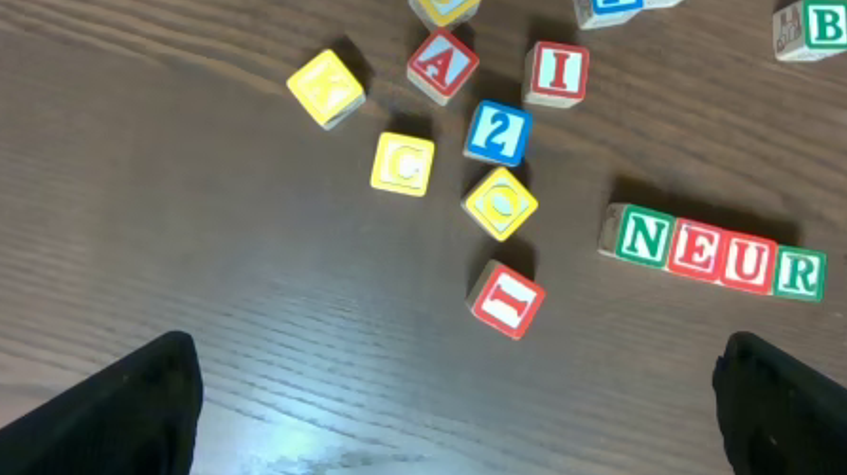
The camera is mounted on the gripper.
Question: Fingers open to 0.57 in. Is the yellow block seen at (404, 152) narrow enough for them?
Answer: Nope

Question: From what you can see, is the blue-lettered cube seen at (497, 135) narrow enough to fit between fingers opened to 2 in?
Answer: Yep

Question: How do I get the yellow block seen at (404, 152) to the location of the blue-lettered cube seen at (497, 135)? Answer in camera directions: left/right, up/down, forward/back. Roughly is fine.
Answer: 2 in right / 0 in up / 0 in forward

